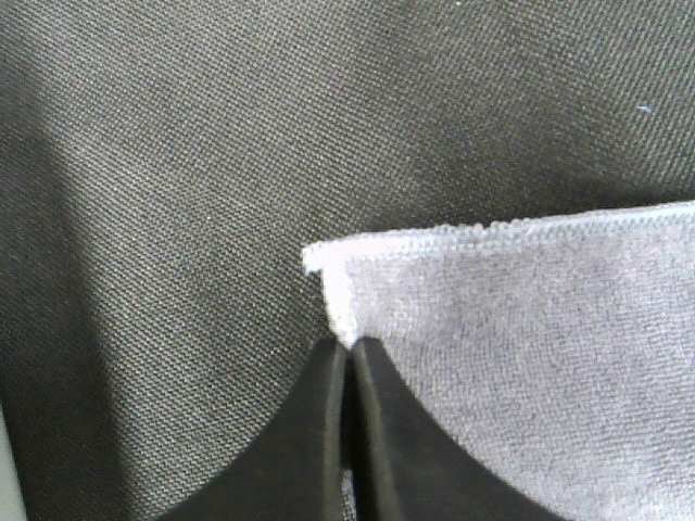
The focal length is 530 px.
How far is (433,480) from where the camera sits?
0.07 metres

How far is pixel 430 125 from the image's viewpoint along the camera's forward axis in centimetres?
17.3

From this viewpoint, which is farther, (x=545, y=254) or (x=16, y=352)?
(x=16, y=352)

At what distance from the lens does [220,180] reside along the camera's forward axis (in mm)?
184

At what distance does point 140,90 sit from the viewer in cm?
19.0

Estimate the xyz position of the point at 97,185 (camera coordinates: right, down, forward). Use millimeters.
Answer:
(-87, -18, 190)

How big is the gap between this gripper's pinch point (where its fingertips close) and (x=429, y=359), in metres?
0.04

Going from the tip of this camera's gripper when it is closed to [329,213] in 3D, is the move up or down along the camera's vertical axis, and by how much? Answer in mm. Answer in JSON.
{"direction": "up", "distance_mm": 39}

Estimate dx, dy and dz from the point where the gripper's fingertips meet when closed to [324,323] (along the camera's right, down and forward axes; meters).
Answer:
(-0.007, -0.004, 0.048)

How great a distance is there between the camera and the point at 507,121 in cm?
16.9

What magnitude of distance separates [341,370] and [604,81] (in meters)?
0.12

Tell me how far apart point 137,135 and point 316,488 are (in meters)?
0.16

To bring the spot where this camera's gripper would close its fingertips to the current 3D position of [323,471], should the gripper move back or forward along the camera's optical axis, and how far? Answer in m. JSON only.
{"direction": "back", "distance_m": 0.051}

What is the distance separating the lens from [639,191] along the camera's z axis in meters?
0.16

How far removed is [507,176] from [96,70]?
14.9 centimetres

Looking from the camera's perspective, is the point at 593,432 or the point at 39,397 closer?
the point at 593,432

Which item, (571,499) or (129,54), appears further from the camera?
(129,54)

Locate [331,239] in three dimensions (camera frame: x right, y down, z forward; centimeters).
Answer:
(-0.4, 0.1, 17.2)

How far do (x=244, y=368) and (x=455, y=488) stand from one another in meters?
0.12

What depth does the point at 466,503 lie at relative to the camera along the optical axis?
0.203 ft

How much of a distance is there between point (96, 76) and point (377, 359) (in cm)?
15.5

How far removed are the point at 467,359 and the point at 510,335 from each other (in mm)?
14

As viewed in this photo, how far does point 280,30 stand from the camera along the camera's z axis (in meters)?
0.18

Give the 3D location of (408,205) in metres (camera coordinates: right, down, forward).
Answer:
(0.020, -0.010, 0.170)

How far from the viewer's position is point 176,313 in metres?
0.18
